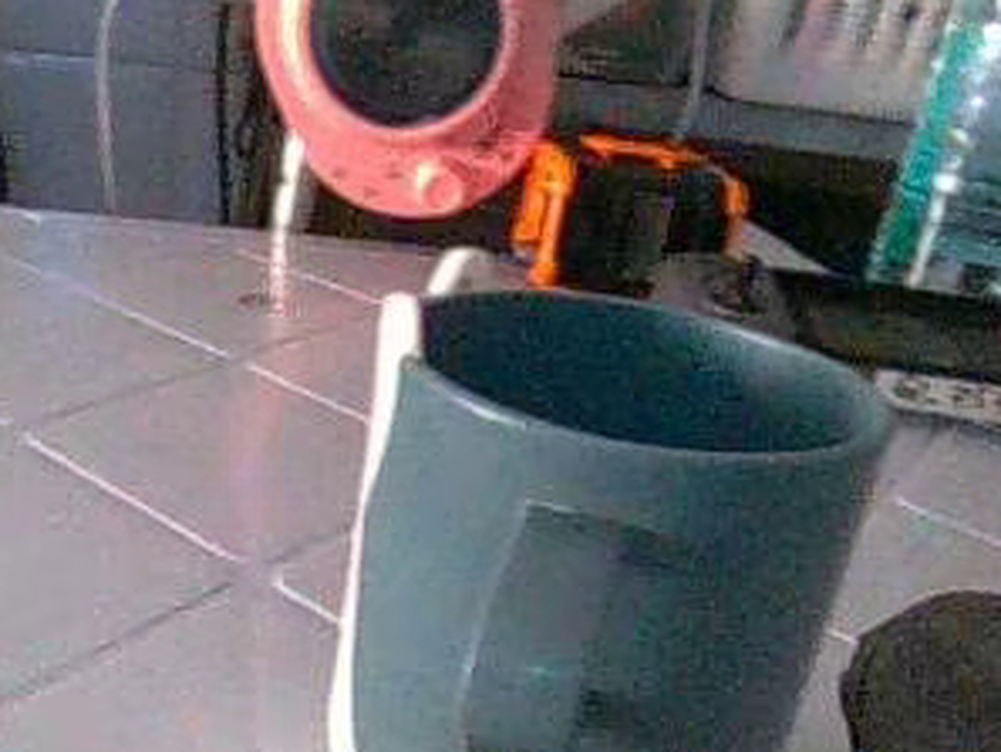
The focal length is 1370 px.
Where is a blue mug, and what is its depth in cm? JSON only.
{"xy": [598, 605], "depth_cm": 19.2}
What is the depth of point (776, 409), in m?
0.238
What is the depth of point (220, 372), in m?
0.471
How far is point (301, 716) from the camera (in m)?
0.288
